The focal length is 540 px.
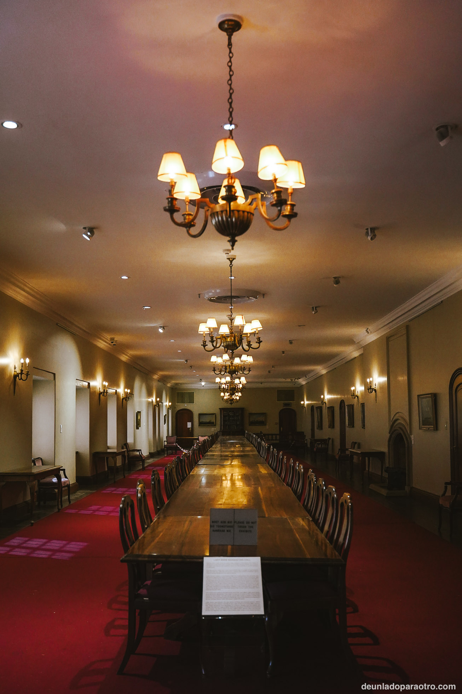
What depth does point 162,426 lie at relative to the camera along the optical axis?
84.3 feet

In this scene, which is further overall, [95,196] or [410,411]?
[410,411]

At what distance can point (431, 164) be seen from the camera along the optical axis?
4.38 meters

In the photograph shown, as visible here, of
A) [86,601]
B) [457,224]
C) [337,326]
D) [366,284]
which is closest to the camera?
[86,601]

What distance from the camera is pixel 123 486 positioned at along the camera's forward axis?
1238 centimetres

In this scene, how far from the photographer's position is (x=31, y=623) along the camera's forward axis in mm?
4008

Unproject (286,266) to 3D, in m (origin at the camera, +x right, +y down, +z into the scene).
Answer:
(0.75, -1.10, 7.39)

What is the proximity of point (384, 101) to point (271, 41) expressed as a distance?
3.16 feet

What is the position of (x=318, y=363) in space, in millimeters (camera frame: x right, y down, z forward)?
(3352, 639, 20781)

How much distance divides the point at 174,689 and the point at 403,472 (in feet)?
28.0

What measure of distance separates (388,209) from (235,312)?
5629 millimetres

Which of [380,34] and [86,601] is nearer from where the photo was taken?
[380,34]

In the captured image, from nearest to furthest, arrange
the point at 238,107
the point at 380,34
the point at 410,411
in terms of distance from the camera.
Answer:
1. the point at 380,34
2. the point at 238,107
3. the point at 410,411

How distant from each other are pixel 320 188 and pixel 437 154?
3.34 ft

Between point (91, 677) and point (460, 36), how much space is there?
13.6ft

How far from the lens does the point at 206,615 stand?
8.06ft

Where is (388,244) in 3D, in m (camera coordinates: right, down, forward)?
(1.89, -1.22, 6.47)

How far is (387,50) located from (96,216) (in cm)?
332

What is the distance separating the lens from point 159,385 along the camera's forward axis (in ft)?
82.0

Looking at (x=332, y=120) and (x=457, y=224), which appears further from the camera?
(x=457, y=224)

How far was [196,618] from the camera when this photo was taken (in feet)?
11.6

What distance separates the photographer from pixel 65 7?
2654 millimetres

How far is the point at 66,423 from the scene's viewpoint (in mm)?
10680
